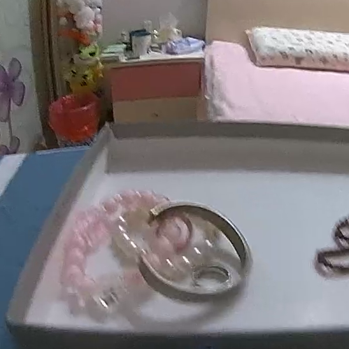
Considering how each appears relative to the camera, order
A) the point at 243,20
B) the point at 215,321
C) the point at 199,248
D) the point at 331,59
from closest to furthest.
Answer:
the point at 215,321
the point at 199,248
the point at 331,59
the point at 243,20

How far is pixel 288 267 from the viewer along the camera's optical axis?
0.713 ft

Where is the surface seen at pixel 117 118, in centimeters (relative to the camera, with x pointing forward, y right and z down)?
(198.8, -30.4, -29.0)

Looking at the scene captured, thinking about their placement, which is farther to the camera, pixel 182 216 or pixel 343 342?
pixel 182 216

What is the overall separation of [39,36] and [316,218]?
2.086 m

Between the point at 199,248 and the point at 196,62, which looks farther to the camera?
the point at 196,62

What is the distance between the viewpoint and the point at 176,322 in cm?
19.0

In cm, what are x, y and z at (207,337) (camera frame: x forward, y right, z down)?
(14.4, 1.1, 6.3)

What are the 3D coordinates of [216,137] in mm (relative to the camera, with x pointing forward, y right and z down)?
(325, 34, -31)

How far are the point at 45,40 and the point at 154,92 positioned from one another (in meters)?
0.754

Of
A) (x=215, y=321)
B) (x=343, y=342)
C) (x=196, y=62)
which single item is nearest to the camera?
(x=343, y=342)

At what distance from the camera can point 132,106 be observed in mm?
1957

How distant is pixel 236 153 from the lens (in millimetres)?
323

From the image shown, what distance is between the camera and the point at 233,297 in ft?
0.662

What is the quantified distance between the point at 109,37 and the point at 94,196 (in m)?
2.008

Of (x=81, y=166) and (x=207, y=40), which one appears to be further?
(x=207, y=40)

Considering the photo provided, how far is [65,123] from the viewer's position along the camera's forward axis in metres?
1.871

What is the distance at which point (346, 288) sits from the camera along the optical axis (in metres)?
0.198

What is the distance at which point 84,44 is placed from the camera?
1.955 metres

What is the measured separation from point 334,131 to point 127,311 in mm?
225

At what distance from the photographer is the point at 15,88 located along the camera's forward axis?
1.748 meters

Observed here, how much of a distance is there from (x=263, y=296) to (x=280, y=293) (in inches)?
0.40

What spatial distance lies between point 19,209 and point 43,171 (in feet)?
0.187
